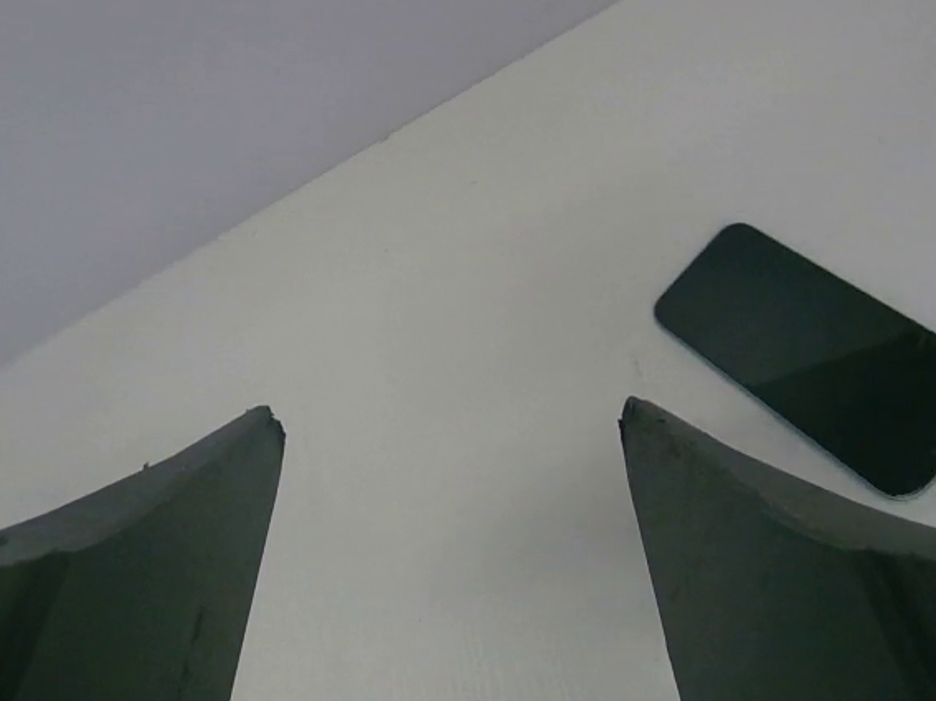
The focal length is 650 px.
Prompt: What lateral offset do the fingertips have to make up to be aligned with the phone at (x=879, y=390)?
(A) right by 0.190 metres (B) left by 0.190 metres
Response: A

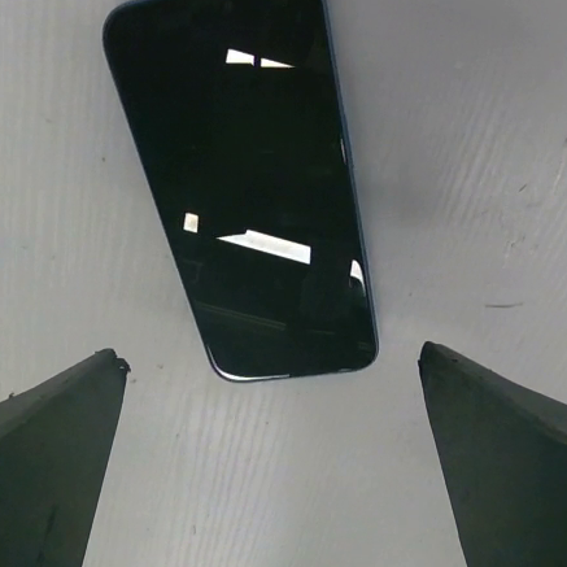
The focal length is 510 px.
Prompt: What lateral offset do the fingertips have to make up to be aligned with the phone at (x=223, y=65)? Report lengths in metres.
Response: Left by 0.015 metres.

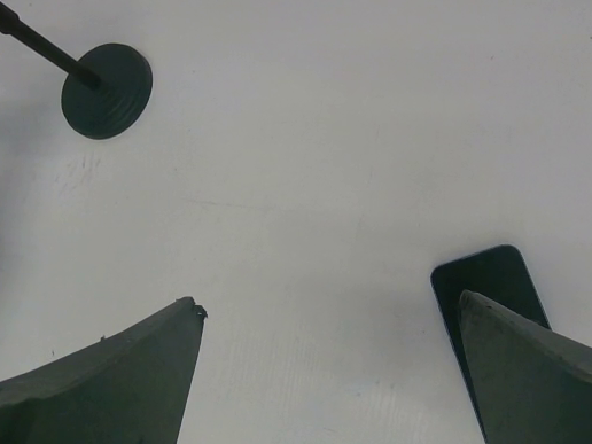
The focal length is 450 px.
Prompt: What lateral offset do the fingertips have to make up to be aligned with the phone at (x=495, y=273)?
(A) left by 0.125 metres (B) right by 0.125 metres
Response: B

